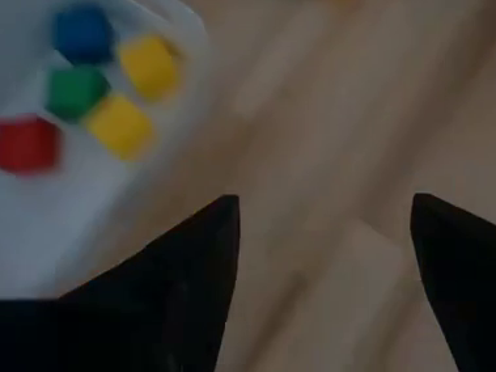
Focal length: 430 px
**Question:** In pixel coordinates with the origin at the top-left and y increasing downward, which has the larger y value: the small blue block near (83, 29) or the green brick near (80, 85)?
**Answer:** the green brick

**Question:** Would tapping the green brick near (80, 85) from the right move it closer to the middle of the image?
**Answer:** no

